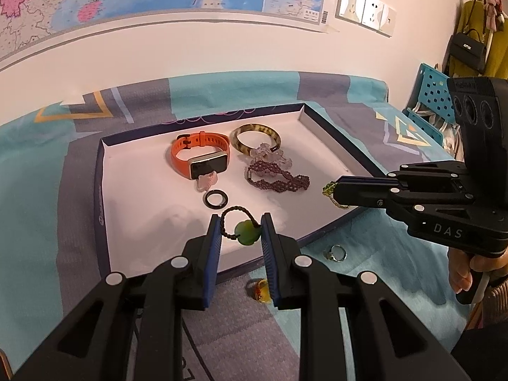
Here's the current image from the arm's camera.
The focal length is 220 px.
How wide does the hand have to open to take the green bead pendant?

1.5 centimetres

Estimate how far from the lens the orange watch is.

21.4 centimetres

